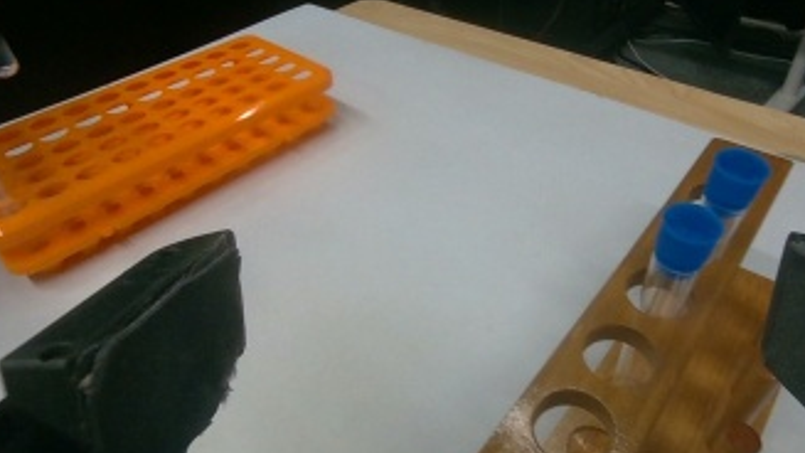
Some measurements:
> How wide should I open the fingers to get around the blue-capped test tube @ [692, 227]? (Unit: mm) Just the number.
13
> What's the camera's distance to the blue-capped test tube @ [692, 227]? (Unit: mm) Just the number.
149
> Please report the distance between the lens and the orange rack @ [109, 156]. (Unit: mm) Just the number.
336
